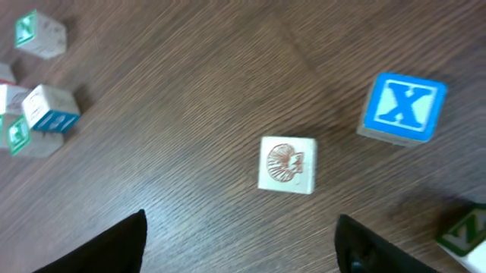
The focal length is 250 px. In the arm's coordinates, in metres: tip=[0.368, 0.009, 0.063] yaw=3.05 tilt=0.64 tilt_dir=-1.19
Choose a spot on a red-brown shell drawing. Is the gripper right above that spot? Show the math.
Red-brown shell drawing: at (287, 164)
Going straight down, the gripper lands at: (276, 202)
Offset right in the picture: about 0.012 m
Offset up in the picture: about 0.024 m
Picture right, in the arm's axes = (cos(yaw), sin(yaw)) = (cos(3.05), sin(3.05)) = (-0.996, 0.091)
Picture up, in the arm's axes = (-sin(yaw), cos(yaw)) = (-0.091, -0.996)
Move = offset right * picture right + offset up * picture up = 0.012 * (-0.996, 0.091) + 0.024 * (-0.091, -0.996) = (-0.014, -0.023) m
New position = tip + move = (0.368, 0.009) + (-0.014, -0.023) = (0.354, -0.014) m
Length of the move = sqrt((-0.014)^2 + (-0.023)^2) = 0.027 m
Lined up (within 0.02 m)? 0.027 >= 0.02, so no
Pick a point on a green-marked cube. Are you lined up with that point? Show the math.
Green-marked cube: at (465, 229)
Going straight down, the gripper lands at: (276, 202)
Offset right in the picture: about 0.095 m
Offset up in the picture: about -0.007 m
Picture right, in the arm's axes = (cos(yaw), sin(yaw)) = (cos(3.05), sin(3.05)) = (-0.996, 0.091)
Picture up, in the arm's axes = (-sin(yaw), cos(yaw)) = (-0.091, -0.996)
Move = offset right * picture right + offset up * picture up = 0.095 * (-0.996, 0.091) + (-0.007) * (-0.091, -0.996) = (-0.094, 0.016) m
New position = tip + move = (0.368, 0.009) + (-0.094, 0.016) = (0.274, 0.025) m
Length of the move = sqrt((-0.094)^2 + 0.016^2) = 0.095 m
Lined up (within 0.02 m)? 0.095 >= 0.02, so no
